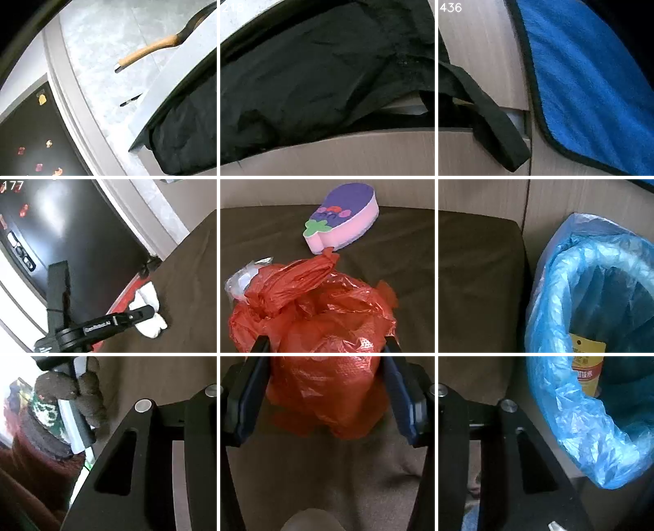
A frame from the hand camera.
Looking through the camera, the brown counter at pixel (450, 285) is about 200 mm away.
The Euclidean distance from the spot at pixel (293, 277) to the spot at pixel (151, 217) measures 807 mm.
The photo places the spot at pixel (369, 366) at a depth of 101 mm.
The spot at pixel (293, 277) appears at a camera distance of 133 mm.
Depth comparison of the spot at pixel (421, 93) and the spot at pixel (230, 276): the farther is the spot at pixel (230, 276).
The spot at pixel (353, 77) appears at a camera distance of 192 mm.
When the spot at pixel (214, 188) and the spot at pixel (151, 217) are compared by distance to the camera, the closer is the spot at pixel (214, 188).
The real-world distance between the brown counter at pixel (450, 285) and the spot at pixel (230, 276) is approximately 259 mm.
